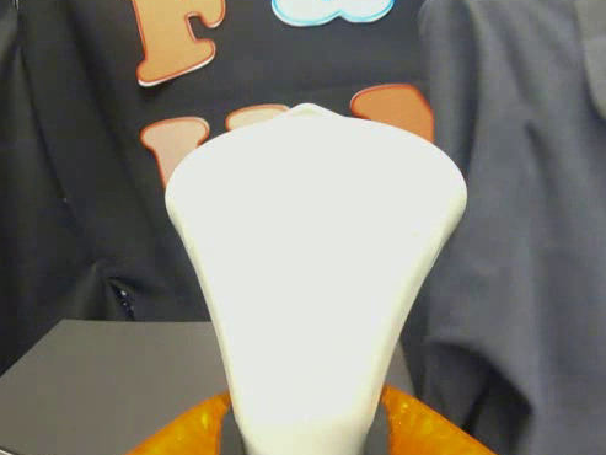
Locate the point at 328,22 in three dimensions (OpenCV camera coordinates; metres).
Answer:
(0.054, -0.485, 0.717)

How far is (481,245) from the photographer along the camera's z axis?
0.701 feet

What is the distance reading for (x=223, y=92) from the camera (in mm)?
799

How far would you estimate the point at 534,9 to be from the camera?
17.5 cm

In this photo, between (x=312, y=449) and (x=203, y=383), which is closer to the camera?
(x=312, y=449)

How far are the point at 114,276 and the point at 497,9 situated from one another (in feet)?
3.550

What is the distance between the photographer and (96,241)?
3.097ft

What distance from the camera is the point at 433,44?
0.701ft

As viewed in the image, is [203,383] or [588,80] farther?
[203,383]

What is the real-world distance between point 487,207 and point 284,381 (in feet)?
0.537

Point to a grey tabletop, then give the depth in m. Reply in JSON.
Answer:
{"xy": [96, 385], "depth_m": 0.428}

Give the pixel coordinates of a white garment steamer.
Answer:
[311,282]

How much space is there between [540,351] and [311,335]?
0.192 metres

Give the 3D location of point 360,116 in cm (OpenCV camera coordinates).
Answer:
(12.2, -26.8, 79.9)

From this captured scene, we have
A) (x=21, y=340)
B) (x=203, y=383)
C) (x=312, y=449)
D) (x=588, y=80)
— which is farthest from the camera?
(x=21, y=340)

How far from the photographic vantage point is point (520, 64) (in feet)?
0.609

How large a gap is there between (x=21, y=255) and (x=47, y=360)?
39.1cm

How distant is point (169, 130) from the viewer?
33.31 inches

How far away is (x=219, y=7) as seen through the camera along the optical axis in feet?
2.329
